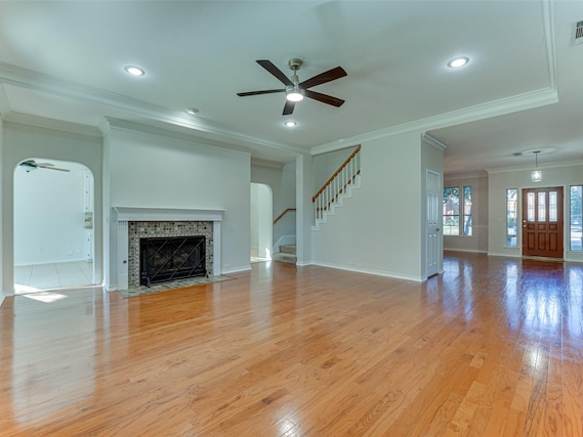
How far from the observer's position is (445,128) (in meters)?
5.05

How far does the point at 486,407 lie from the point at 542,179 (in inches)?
366

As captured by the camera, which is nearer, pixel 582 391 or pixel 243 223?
pixel 582 391

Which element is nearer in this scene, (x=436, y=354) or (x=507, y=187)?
(x=436, y=354)

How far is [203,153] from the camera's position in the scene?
6128 millimetres

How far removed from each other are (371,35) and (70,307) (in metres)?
5.04

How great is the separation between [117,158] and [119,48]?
2345mm

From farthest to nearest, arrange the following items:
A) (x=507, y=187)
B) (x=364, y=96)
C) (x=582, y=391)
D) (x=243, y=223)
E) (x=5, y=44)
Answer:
(x=507, y=187)
(x=243, y=223)
(x=364, y=96)
(x=5, y=44)
(x=582, y=391)

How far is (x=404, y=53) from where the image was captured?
3.10 m

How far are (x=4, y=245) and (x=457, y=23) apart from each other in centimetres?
676

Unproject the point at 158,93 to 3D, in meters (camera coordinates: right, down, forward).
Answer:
(-1.90, -1.79, 4.28)

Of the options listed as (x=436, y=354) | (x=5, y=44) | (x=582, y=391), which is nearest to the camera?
(x=582, y=391)

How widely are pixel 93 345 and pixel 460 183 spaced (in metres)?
11.1

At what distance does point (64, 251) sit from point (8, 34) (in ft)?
23.2

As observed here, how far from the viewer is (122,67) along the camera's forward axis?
3.54 m

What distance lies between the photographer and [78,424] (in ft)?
5.90

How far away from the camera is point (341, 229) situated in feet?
22.7

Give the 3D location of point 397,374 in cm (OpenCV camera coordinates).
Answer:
(84, 123, 227)

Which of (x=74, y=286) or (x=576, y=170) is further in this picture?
(x=576, y=170)

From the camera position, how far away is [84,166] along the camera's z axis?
5.55 metres

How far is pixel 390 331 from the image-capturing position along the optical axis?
313cm

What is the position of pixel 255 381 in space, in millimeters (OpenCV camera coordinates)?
(-267, 1234, 2226)

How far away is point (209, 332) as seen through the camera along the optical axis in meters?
3.21
